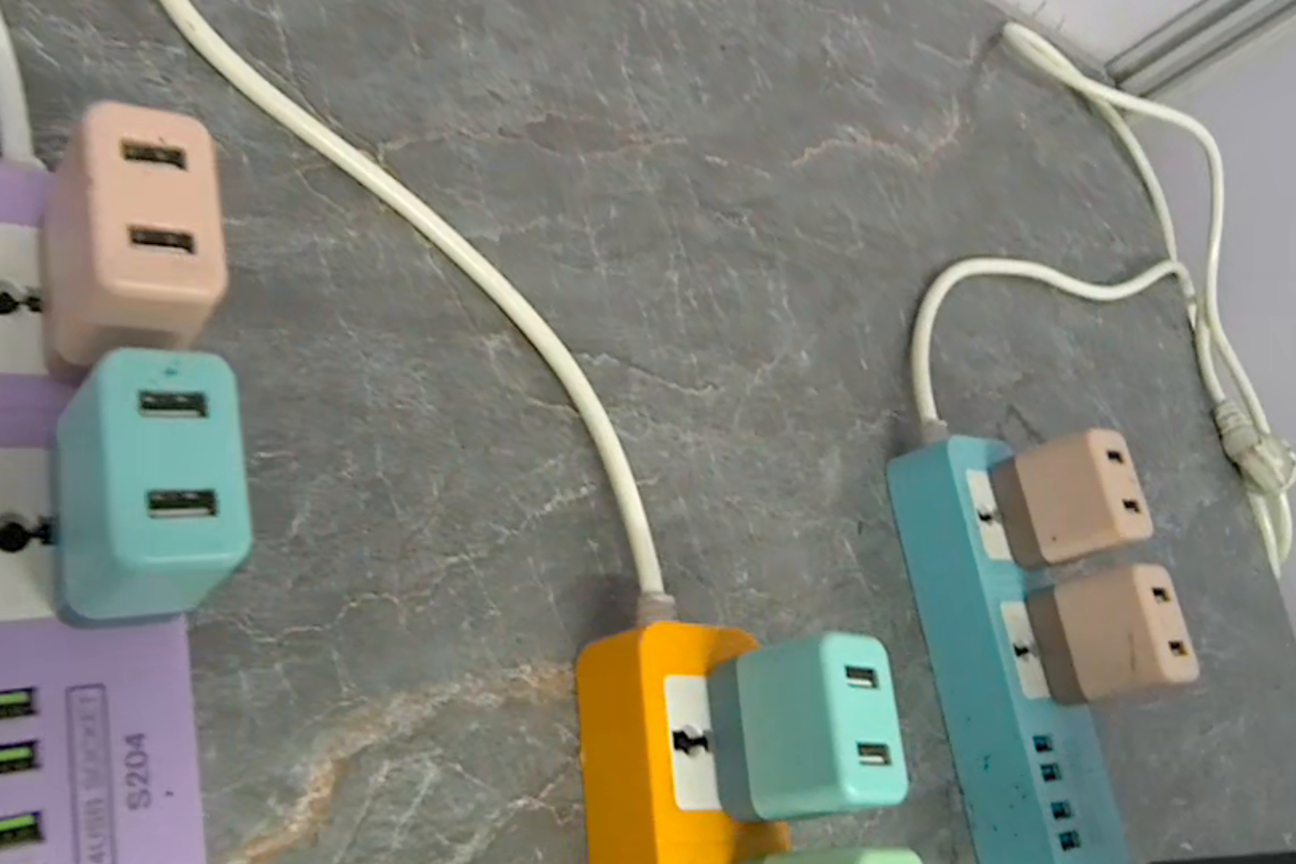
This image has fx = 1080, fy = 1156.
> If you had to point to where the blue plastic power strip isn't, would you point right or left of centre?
left
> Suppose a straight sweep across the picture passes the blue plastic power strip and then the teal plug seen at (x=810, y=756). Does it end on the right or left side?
left
